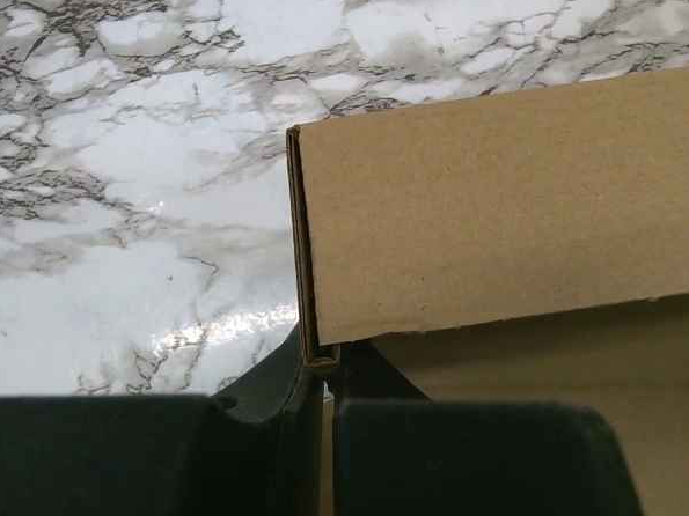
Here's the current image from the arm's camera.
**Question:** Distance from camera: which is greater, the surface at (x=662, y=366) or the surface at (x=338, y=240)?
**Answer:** the surface at (x=662, y=366)

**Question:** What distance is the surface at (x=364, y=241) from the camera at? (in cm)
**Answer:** 8.8 centimetres

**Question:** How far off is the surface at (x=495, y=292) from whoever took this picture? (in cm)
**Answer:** 8.1 centimetres

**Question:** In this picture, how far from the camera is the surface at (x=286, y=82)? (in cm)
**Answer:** 20.1 centimetres

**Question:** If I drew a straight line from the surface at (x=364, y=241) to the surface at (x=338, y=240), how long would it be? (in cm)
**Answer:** 0.5 centimetres

